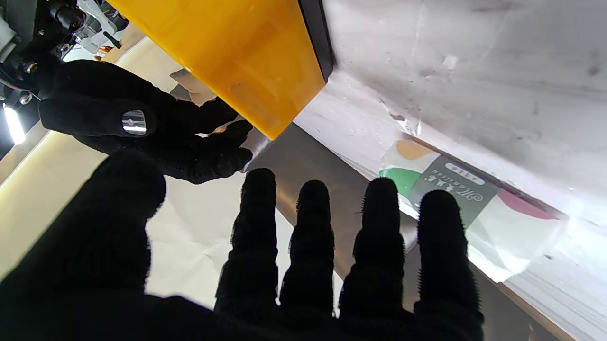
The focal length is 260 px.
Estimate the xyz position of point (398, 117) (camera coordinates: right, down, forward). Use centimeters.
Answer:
(7.4, -4.3, 19.6)

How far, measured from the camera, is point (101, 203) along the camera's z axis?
0.06m

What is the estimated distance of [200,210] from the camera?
0.63 m

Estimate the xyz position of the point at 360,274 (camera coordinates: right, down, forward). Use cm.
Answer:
(2.4, 4.0, 10.4)

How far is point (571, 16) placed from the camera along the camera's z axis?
6.8 centimetres

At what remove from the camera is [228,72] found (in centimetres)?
13.8

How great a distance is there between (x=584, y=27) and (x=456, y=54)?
0.139 feet

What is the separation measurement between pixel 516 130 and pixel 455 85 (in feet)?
0.11

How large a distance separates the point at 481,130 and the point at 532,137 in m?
0.02

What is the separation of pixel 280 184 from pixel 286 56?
45.6 cm

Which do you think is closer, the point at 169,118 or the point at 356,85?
the point at 356,85

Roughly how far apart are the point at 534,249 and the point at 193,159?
246mm

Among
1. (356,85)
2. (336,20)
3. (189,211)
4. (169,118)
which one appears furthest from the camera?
(189,211)

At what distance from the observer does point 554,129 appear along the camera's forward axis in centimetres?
10.2

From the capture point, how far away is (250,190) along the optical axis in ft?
0.44

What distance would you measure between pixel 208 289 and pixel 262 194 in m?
0.54

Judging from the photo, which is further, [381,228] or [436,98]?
[436,98]

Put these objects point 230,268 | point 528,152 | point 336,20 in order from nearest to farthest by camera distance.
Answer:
point 230,268 < point 528,152 < point 336,20

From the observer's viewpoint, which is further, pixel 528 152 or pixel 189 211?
pixel 189 211

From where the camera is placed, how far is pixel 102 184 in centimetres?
6.6

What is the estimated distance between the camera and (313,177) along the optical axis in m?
0.59

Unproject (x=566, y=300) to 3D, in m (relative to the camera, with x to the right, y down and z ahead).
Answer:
(0.279, 0.132, 0.265)

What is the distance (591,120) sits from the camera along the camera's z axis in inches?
3.46
